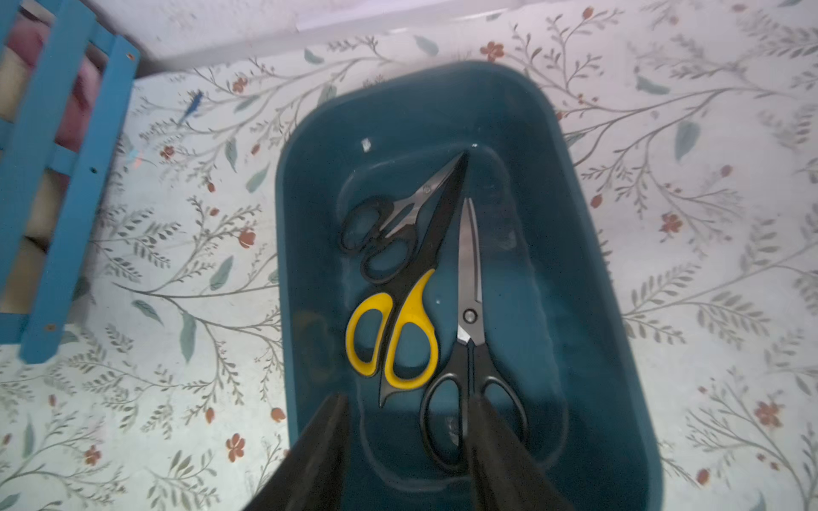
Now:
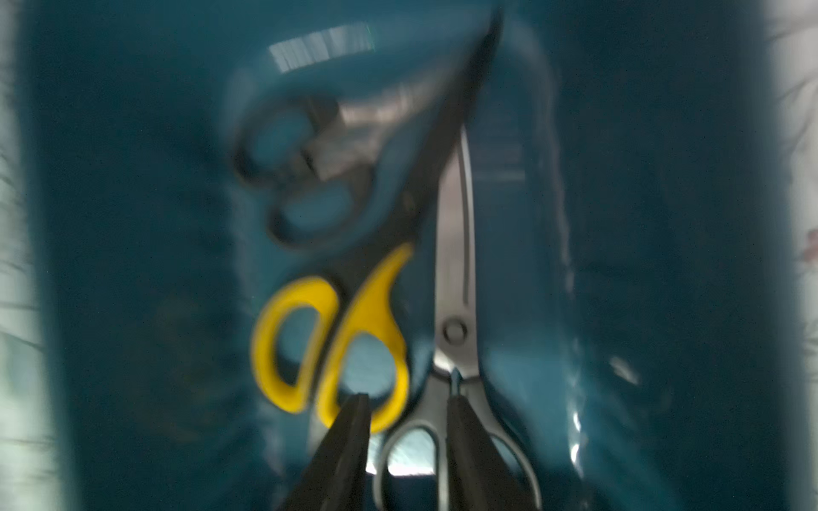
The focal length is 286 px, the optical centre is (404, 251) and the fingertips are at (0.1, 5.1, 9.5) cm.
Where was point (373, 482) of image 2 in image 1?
[420, 415]
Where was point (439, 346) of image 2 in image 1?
[460, 326]
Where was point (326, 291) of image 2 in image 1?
[386, 298]
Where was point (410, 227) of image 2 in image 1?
[434, 256]
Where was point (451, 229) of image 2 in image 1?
[466, 255]
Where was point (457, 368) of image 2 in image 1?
[471, 339]
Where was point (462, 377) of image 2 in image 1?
[475, 344]
